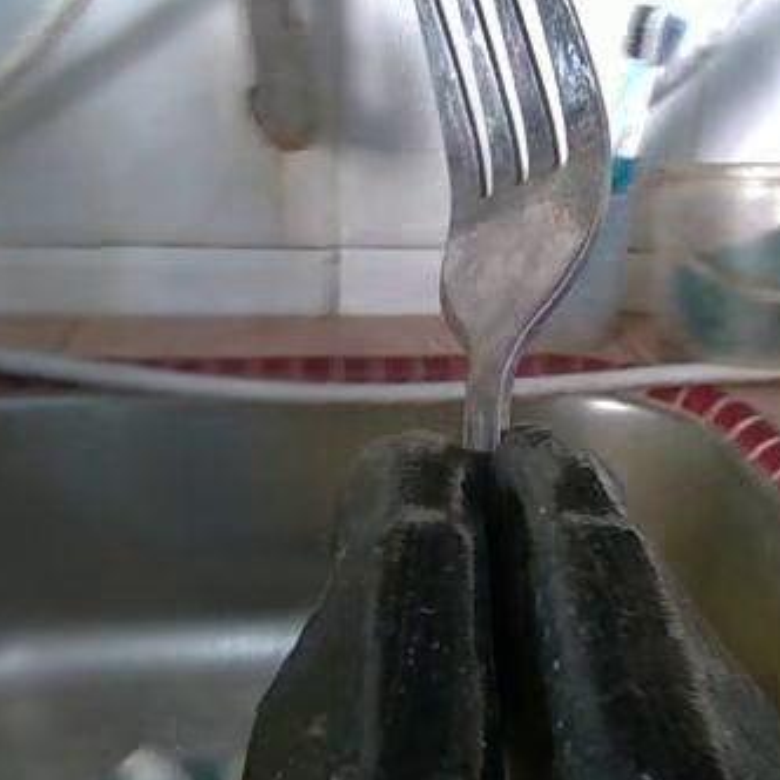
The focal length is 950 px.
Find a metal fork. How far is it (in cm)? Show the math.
Position in the image: (529, 189)
Endpoints: (447, 155), (608, 137)
Apparent span = sqrt((608 - 447)^2 + (155 - 137)^2) = 162 px
Real span ≈ 2.1 cm
Distance = focal length * real span / apparent span = 950 * 2.1 / 162 = 12.3 cm
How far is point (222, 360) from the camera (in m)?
0.451
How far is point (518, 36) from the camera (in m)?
0.121
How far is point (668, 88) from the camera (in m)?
0.422
